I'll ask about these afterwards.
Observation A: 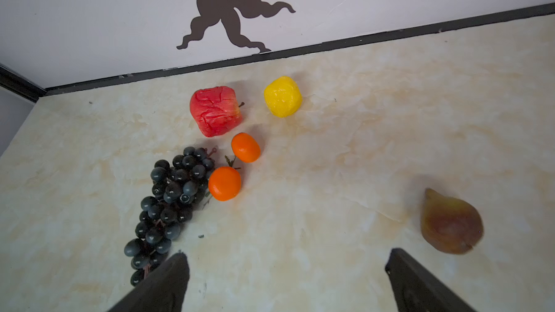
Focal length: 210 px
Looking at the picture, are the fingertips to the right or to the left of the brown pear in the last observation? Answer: left
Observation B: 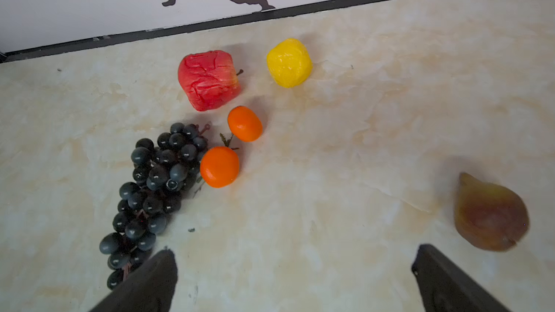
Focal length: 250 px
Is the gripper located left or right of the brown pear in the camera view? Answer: left
